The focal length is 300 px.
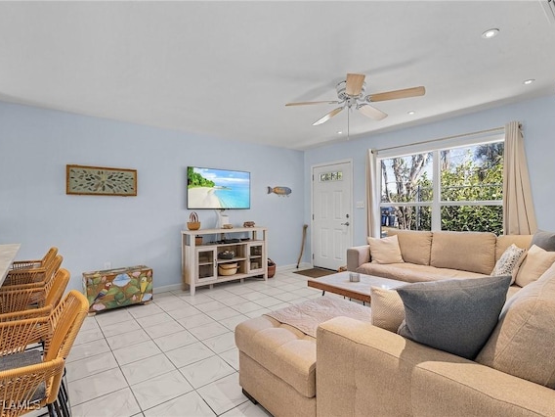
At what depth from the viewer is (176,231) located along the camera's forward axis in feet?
14.8

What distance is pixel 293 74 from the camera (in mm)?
2612

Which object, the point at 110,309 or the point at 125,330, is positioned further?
the point at 110,309

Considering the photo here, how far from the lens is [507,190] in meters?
3.40

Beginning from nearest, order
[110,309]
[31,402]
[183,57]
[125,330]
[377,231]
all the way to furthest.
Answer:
[31,402] < [183,57] < [125,330] < [110,309] < [377,231]

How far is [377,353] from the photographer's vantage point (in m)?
1.14

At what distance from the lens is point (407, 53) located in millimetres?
2250

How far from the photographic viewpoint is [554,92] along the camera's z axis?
120 inches

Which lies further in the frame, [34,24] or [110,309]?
[110,309]

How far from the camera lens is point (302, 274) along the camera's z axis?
5380 millimetres

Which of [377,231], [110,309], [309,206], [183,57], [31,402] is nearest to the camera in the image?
[31,402]

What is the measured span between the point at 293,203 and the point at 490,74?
12.7 feet

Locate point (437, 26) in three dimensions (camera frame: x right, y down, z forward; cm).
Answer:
(105, -119, 192)

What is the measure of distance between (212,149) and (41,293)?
10.8 feet

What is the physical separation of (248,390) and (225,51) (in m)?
2.34

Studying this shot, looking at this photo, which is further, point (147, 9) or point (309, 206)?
point (309, 206)

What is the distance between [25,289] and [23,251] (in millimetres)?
1998

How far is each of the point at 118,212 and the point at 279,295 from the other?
244 centimetres

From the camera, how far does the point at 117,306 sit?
142 inches

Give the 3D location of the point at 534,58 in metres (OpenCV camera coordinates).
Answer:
(2.06, -1.20, 2.32)

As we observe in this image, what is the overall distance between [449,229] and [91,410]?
14.1ft

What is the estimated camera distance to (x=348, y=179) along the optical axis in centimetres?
530

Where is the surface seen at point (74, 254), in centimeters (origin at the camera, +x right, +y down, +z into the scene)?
(-247, 55, 371)
